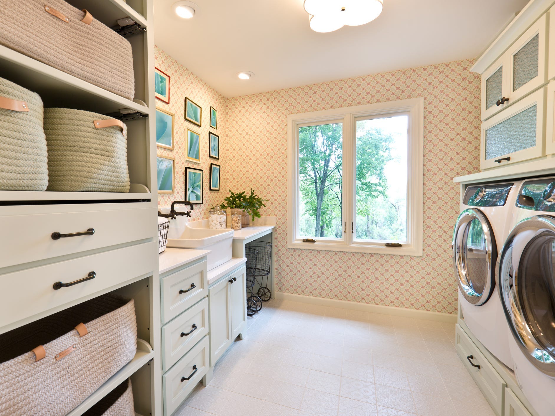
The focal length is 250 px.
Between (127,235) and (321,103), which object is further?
(321,103)

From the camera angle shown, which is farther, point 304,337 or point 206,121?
point 206,121

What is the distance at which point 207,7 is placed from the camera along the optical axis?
1.67 m

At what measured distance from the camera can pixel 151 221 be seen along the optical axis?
114 cm

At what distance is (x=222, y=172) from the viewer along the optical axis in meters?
3.11

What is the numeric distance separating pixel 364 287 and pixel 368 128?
5.65 ft

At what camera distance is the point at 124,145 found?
1.05 m

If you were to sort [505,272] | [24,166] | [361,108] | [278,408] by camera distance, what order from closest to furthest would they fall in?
[24,166] < [505,272] < [278,408] < [361,108]

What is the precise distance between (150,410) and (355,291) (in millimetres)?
2127

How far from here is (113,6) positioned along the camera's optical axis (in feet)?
3.34

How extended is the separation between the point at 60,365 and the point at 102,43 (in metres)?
1.13

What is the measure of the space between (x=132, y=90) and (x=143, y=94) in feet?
0.32

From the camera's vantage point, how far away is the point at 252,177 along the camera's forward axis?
3.07m

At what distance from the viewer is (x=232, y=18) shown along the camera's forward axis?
5.82 ft

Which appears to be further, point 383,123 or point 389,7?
point 383,123

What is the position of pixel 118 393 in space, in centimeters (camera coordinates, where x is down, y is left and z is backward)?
(83, 71, -112)

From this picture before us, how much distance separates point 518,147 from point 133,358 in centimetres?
236

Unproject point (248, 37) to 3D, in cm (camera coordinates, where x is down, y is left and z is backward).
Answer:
(-134, 23, -198)

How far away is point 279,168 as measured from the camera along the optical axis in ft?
9.69

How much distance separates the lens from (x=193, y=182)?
2.53m

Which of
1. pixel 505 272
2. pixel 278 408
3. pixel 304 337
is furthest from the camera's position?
pixel 304 337

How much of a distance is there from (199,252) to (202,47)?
1731mm

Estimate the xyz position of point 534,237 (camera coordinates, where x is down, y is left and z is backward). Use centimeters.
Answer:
(11, -100, -98)
